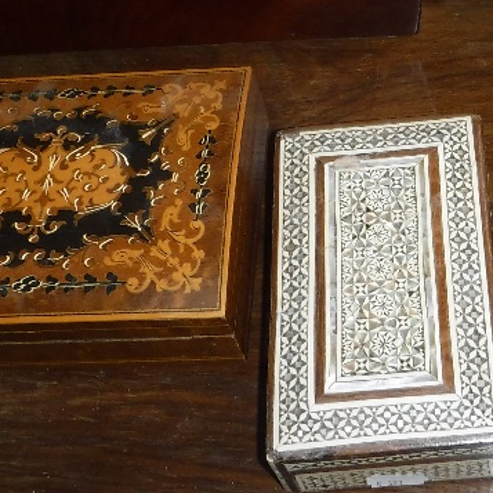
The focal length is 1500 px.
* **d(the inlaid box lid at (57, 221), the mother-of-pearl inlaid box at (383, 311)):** 155 mm
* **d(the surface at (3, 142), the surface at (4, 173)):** 19 mm
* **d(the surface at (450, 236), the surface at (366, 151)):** 61 mm
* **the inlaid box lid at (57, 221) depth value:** 678 mm
